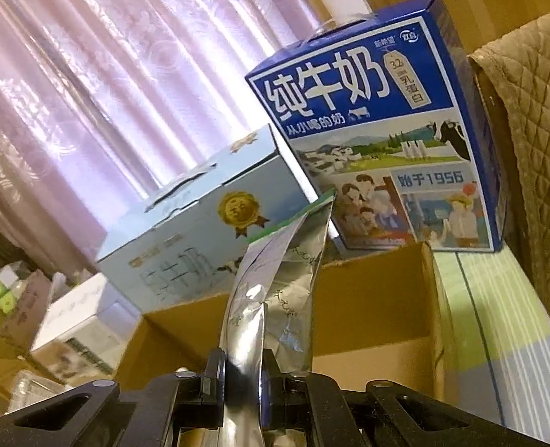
(1) What's the distance from my viewpoint to the surface at column 529, row 392?
Solution: 24.7 cm
(2) The surface at column 47, row 292 further away than the surface at column 145, row 315? Write 1 for yes and 0 for no.
Solution: 1
(3) In this photo, does the surface at column 138, row 70 lie less than 74 cm from the point the shot was taken from? Write 1 for yes and 0 for no.
Solution: 0
(4) Estimate how far from the lens the surface at column 172, row 226 is.
Solution: 42.0 cm
(5) The surface at column 145, row 315 from the surface at column 529, row 392, distance?
Solution: 41.7 cm
(6) From this vantage point, how far off is the surface at column 366, row 103?
Solution: 35.2 cm
(7) Depth estimate for the surface at column 423, row 223, please.
Solution: 41.7 cm
(8) How far apart, point to point, are the surface at column 138, row 70 and the surface at column 366, row 103?
Solution: 110.5 cm
